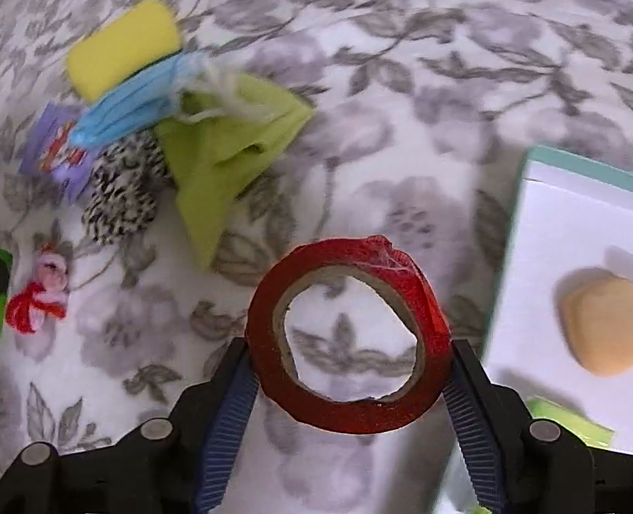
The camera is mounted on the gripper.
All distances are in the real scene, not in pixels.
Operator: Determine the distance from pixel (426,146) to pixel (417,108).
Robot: 2.9 centimeters
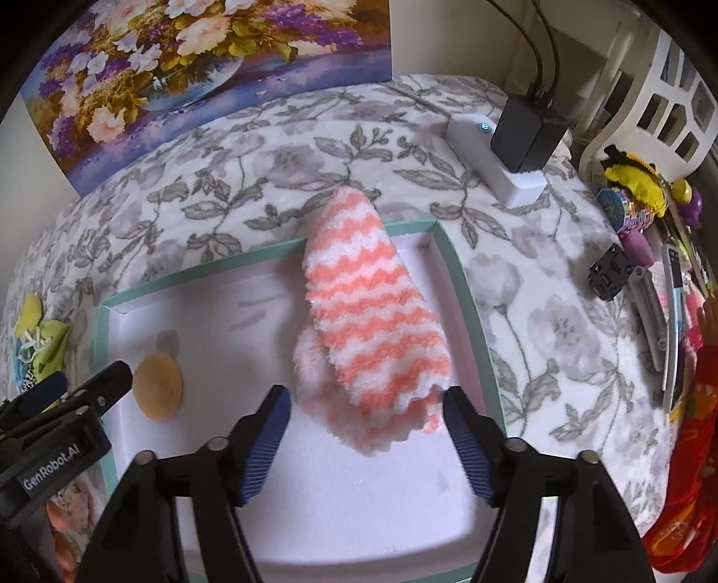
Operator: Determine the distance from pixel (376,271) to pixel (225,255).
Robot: 13.5 centimeters
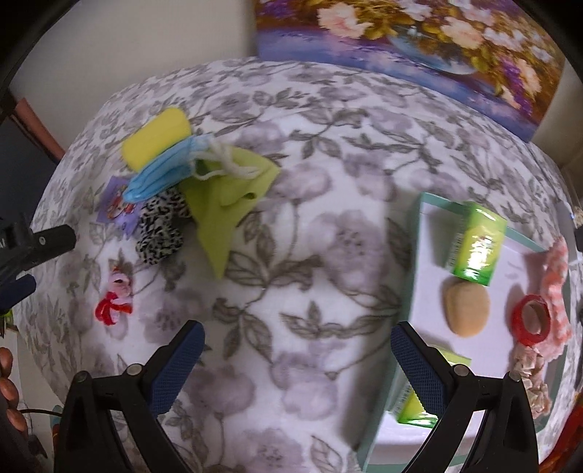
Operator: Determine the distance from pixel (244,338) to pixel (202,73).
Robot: 46.9 centimeters
